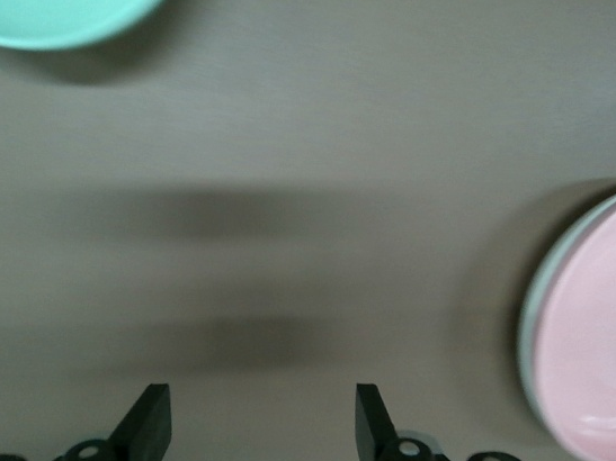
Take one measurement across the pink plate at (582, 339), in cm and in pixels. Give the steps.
True span: about 16.7 cm
Edges: (582, 217), (582, 459)
Span in pixels = 459 - 217 = 242 px
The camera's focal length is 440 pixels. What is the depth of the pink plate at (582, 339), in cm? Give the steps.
Depth = focal length * true span / span in pixels = 440 * 16.7 / 242 = 30.4 cm
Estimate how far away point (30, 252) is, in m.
0.236
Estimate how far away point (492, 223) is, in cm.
27.7
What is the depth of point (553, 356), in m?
0.295
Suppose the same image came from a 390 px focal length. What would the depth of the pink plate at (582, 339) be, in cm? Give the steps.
Depth = focal length * true span / span in pixels = 390 * 16.7 / 242 = 26.9 cm
